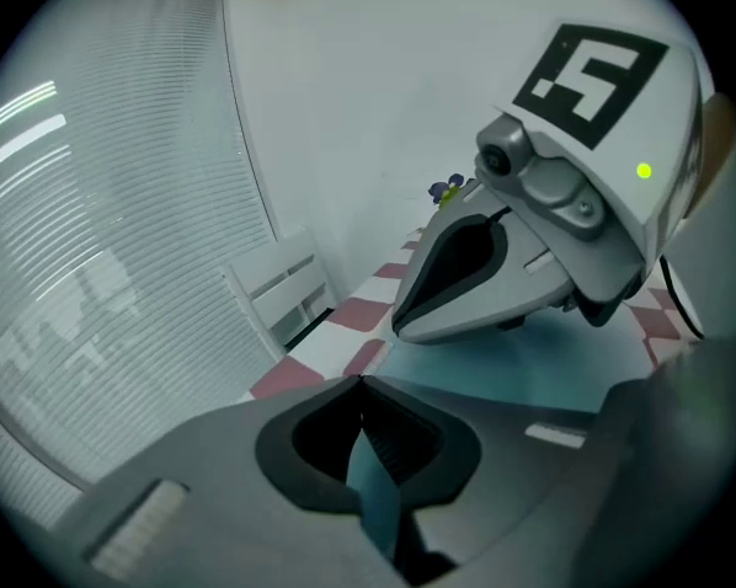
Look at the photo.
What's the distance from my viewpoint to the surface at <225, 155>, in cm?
approximately 38 cm
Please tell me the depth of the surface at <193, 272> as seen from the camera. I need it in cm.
approximately 38 cm
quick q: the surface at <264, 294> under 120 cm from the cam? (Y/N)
Y
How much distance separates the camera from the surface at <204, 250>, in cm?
approximately 40 cm
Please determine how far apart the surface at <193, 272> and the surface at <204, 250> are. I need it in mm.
approximately 69 mm
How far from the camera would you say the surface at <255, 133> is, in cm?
approximately 43 cm
